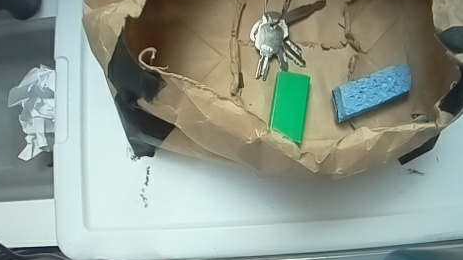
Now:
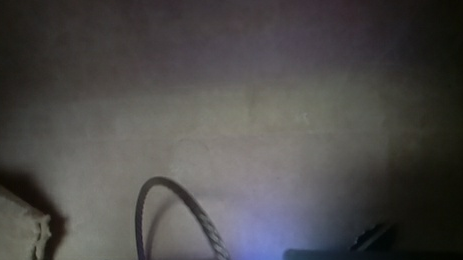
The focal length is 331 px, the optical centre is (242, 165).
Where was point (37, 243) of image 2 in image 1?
[239, 5]
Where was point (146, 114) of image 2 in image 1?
out of view
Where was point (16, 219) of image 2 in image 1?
[233, 0]
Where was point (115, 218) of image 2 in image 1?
[260, 0]
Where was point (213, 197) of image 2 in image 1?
out of view
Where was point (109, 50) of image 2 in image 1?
out of view
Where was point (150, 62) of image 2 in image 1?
out of view
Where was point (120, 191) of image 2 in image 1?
out of view
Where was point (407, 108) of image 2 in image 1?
out of view
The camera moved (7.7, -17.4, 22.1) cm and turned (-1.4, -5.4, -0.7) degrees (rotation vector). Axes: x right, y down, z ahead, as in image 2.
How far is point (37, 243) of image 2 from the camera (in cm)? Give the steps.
Match in image 1: (239, 5)
Lens distortion: too large to triangulate
Estimated depth: about 7.7 cm
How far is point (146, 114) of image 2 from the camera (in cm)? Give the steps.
Match in image 1: out of view, so can't triangulate
Estimated depth: about 7.7 cm
